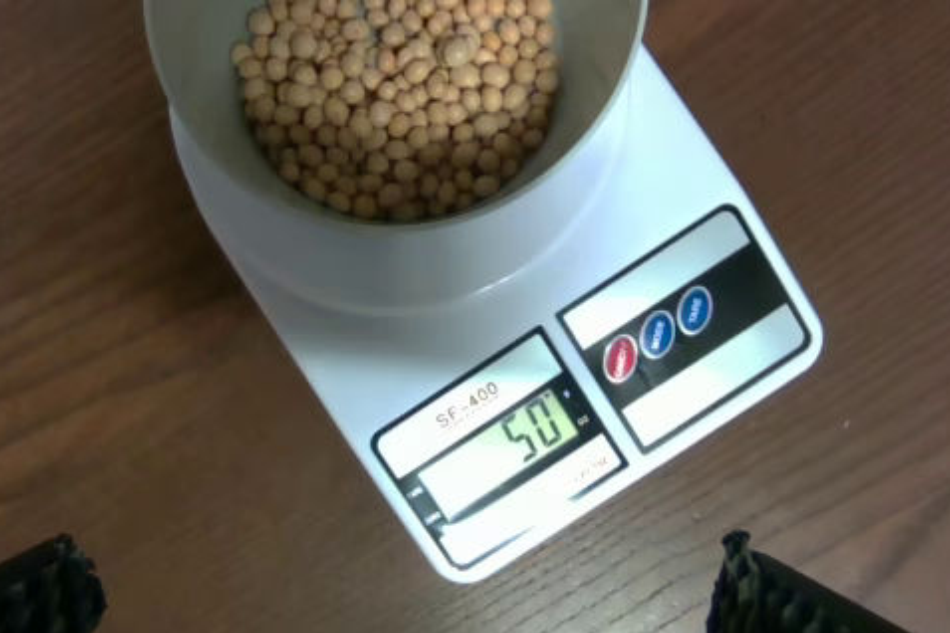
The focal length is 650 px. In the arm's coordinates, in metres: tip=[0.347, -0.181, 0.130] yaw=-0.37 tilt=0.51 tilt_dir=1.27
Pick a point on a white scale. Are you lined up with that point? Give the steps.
White scale: pixel (704, 399)
Going straight down, the gripper lands at: (421, 482)
Gap right in the image ≈ 0.093 m
Gap up in the image ≈ 0.028 m
Image right, in the arm's axes = (cos(yaw), sin(yaw)) = (cos(-0.37), sin(-0.37)) = (0.932, -0.362)
Image up, in the arm's axes = (-sin(yaw), cos(yaw)) = (0.362, 0.932)
Move = gap right * image right + gap up * image up = 0.093 * (0.932, -0.362) + 0.028 * (0.362, 0.932) = (0.097, -0.008) m
New position = tip + move = (0.347, -0.181) + (0.097, -0.008) = (0.444, -0.189) m
Length of the move = sqrt(0.097^2 + (-0.008)^2) = 0.097 m
Lined up (within 0.02 m)? 0.097 >= 0.02, so no
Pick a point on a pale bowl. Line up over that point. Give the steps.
Pale bowl: pixel (566, 219)
Going straight down, the gripper lands at: (421, 482)
Gap right in the image ≈ 0.044 m
Gap up in the image ≈ 0.080 m
Image right, in the arm's axes = (cos(yaw), sin(yaw)) = (cos(-0.37), sin(-0.37)) = (0.932, -0.362)
Image up, in the arm's axes = (-sin(yaw), cos(yaw)) = (0.362, 0.932)
Move = gap right * image right + gap up * image up = 0.044 * (0.932, -0.362) + 0.080 * (0.362, 0.932) = (0.070, 0.059) m
New position = tip + move = (0.347, -0.181) + (0.070, 0.059) = (0.417, -0.122) m
Length of the move = sqrt(0.070^2 + 0.059^2) = 0.092 m
Lined up to begin with (within 0.02 m)? 0.092 >= 0.02, so no
